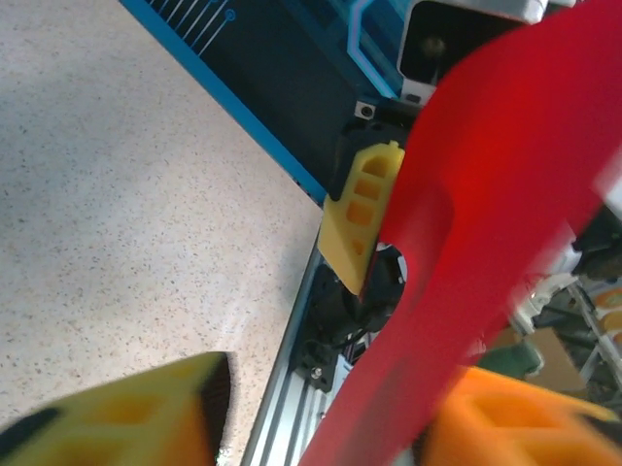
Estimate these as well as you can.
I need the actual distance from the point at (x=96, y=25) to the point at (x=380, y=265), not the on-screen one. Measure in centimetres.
about 50.2 cm
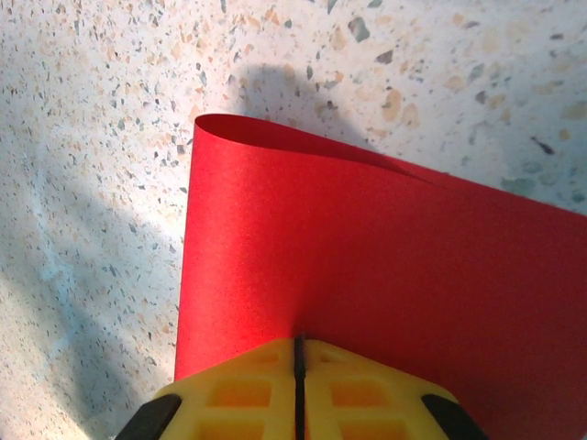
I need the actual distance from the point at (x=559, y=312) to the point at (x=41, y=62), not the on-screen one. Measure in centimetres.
about 17.6 cm
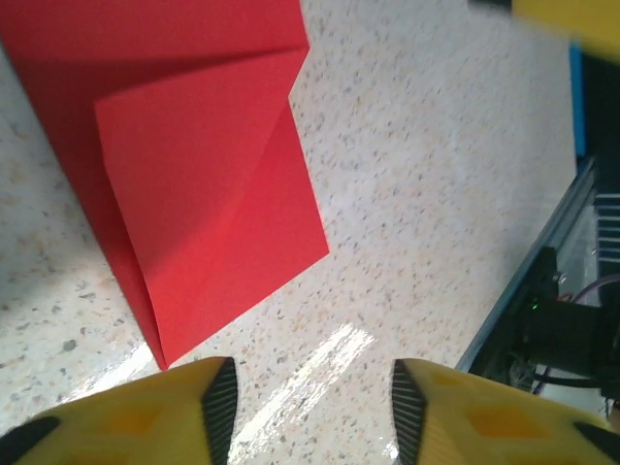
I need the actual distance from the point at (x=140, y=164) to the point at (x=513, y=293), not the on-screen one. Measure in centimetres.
about 35.6 cm
